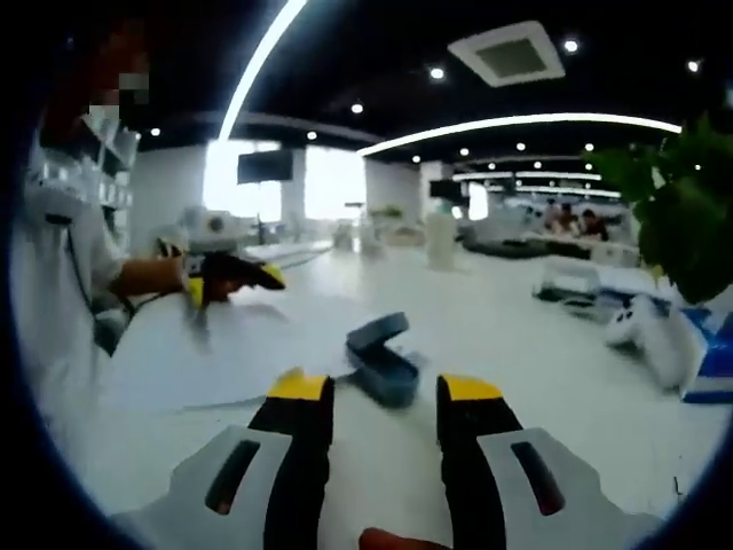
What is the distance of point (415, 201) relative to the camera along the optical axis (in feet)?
21.958

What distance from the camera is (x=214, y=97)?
7.900 ft

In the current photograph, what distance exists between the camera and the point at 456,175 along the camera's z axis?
5865mm

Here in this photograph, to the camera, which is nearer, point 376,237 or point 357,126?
point 376,237

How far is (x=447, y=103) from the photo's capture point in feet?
10.780

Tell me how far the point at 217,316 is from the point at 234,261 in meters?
0.080

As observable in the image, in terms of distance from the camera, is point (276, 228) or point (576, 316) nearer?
point (576, 316)

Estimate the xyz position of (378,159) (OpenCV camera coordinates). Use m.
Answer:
(-0.044, -2.737, 5.816)

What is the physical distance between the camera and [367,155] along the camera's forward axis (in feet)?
18.474

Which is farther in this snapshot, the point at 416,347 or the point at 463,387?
the point at 416,347

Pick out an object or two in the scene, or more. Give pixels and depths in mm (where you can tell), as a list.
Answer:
- punch (381, 359)
- paper (218, 368): 158 mm
- plant (687, 218)

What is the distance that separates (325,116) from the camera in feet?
13.132

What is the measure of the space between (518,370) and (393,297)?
221 millimetres

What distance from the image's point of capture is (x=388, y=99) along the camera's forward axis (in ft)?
10.936

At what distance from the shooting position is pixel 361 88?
3.018 meters

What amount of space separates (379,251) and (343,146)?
5.354 metres

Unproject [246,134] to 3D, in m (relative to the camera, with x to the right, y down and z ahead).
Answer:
(-2.660, -2.639, 3.806)

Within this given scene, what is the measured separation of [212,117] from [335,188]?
3.126 meters
